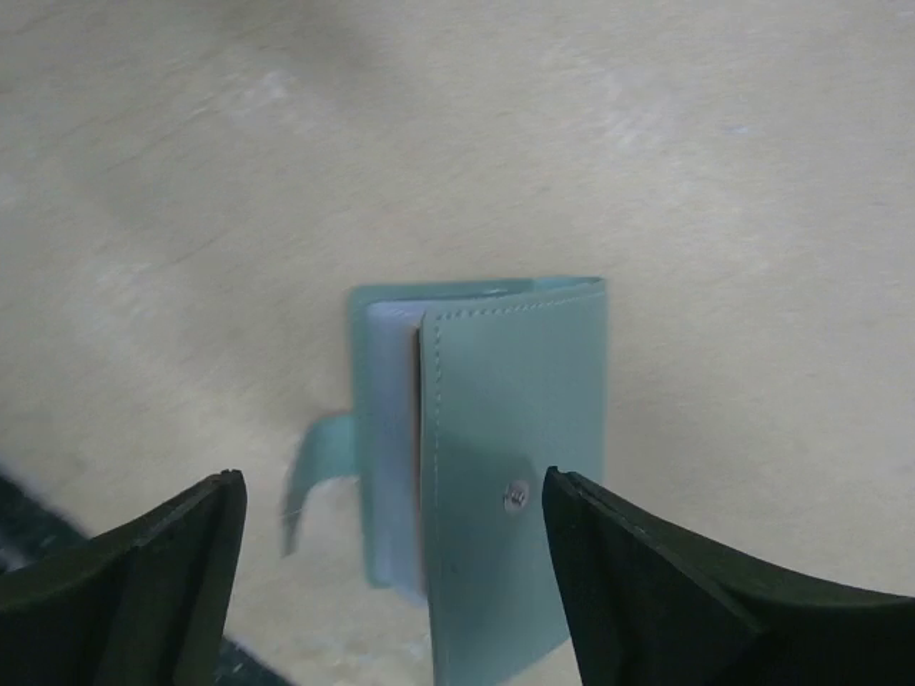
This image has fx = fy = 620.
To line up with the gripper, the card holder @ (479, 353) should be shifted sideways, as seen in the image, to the left.
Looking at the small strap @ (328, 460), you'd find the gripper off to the right in this shot.
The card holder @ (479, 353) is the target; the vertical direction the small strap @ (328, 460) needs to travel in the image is up.
